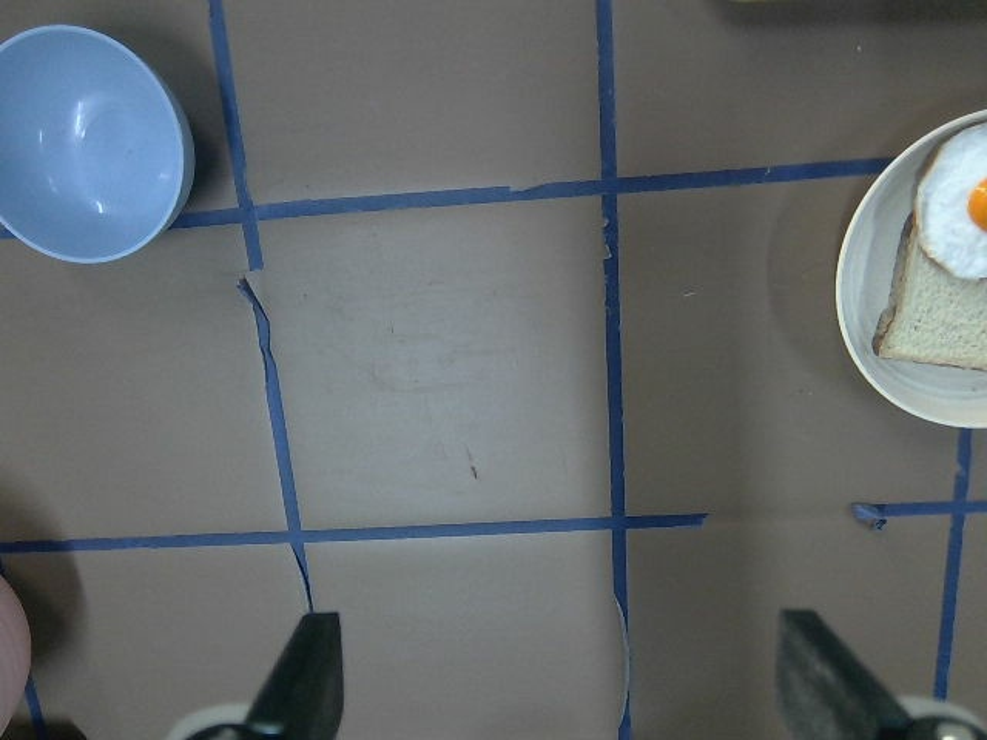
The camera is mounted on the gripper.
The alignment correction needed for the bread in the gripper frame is 26.2 centimetres right and 5.8 centimetres up.
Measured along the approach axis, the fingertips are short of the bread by 30.3 centimetres.
